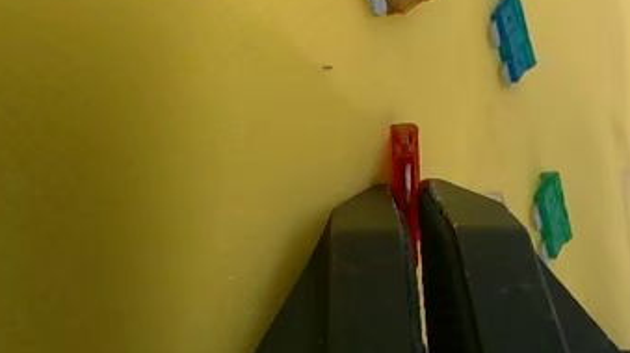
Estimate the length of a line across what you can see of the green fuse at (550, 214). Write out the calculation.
Real span ≈ 2.0 cm
Edge pixels: (542, 174), (559, 252)
Apparent span = sqrt((559 - 542)^2 + (252 - 174)^2) = 80 px
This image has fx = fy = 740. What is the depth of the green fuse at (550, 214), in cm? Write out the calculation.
Distance = focal length * real span / apparent span = 740 * 2.0 / 80 = 18.5 cm
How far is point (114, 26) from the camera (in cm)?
6.4
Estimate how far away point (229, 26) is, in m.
0.078
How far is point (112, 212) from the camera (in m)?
0.061
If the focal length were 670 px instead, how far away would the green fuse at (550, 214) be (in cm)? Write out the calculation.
Distance = focal length * real span / apparent span = 670 * 2.0 / 80 = 16.8 cm
